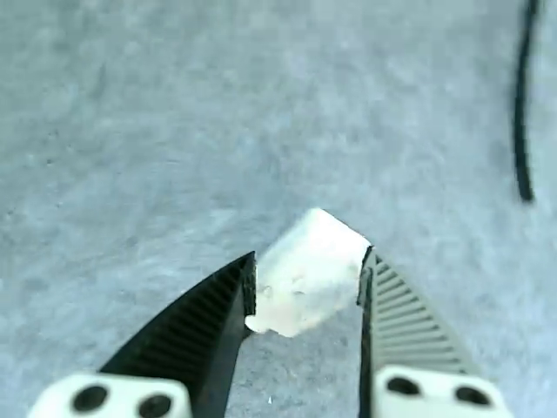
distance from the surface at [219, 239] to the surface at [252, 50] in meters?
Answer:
around 0.067 m
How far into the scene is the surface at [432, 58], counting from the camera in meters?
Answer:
around 0.118 m
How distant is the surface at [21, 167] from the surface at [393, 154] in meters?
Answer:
around 0.123 m
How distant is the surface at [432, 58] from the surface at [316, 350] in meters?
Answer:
around 0.129 m
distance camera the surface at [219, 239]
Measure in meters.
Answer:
around 0.146 m
